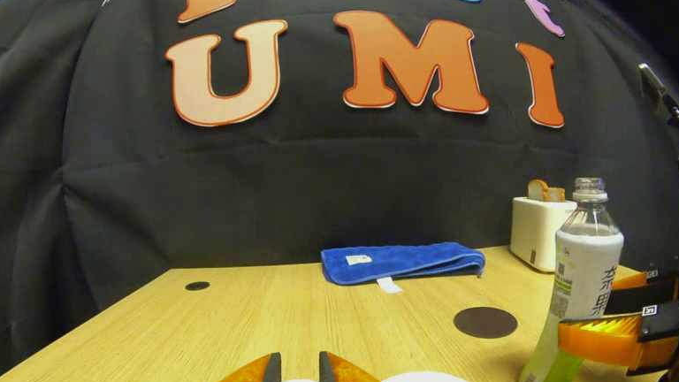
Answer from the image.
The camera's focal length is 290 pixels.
[INFO] 3D dist the point at (483, 275) to the point at (308, 240) (inches): 16.7
[INFO] the point at (308, 240) depth (from camera) (inches): 26.9
[INFO] the point at (392, 256) depth (from camera) (inches): 24.7
[INFO] real distance the point at (183, 118) to the point at (135, 309) (inches): 19.6
[INFO] lens-to-point at (135, 309) distance (inches): 15.2
[INFO] more remote of the point at (87, 164) and the point at (299, 343): point at (87, 164)
